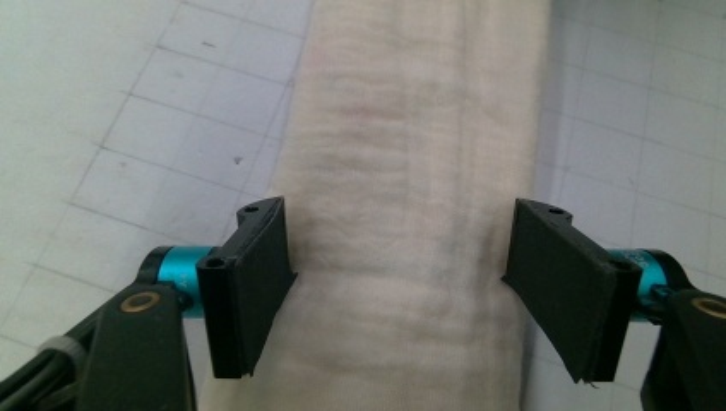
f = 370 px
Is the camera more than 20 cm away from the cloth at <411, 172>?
no
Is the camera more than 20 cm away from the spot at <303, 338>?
no
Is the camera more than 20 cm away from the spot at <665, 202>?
no
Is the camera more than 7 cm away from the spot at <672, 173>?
yes
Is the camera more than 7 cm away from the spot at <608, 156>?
yes
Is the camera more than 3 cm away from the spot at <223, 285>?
yes
